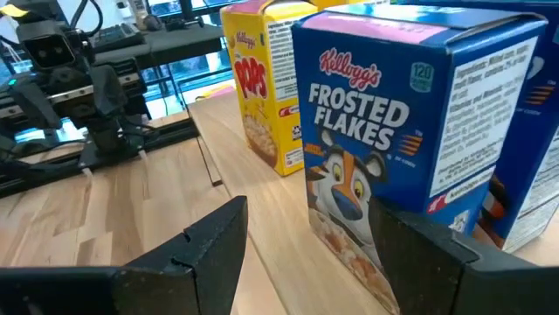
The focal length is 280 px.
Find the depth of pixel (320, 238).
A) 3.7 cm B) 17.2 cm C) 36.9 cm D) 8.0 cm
B
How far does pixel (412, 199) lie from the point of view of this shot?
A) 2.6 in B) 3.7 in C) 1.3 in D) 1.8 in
B
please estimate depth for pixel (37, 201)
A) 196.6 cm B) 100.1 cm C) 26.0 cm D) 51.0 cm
D
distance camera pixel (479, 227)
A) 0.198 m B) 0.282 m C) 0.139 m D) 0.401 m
C
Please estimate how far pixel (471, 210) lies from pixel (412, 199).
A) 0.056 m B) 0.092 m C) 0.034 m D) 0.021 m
C
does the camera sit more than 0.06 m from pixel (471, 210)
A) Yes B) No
A
